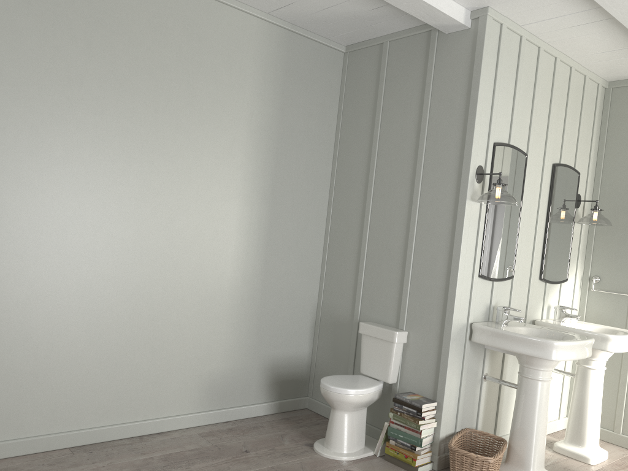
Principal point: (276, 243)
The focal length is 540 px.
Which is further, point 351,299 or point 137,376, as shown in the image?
point 351,299

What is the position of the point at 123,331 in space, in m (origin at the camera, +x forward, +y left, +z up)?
(3.20, 0.90, -0.52)

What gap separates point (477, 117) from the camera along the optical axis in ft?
10.6

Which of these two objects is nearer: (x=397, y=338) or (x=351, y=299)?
(x=397, y=338)

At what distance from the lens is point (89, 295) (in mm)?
3059

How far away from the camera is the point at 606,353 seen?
3.65m

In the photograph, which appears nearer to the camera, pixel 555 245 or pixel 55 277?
pixel 55 277

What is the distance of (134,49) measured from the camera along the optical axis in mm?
3101

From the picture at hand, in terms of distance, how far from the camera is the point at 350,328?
389cm

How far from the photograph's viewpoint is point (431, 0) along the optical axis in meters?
3.03

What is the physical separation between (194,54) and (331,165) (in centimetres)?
134

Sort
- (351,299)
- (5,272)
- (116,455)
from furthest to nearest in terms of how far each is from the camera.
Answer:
(351,299) > (116,455) > (5,272)

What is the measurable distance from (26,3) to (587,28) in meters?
3.24

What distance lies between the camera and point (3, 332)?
2.80 meters

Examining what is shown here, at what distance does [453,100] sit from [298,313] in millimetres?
1828

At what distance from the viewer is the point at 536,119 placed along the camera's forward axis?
3674mm

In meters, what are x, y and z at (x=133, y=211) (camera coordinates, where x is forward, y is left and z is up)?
(3.18, 0.84, 0.19)

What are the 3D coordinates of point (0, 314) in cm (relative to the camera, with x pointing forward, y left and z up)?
(278, 141, -36)

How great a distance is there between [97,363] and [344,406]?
1.49m

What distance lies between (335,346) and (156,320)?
4.51 ft

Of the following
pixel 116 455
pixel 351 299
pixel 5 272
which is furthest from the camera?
pixel 351 299

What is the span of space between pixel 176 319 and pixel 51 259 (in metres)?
0.86

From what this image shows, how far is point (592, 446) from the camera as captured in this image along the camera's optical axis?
12.1 ft
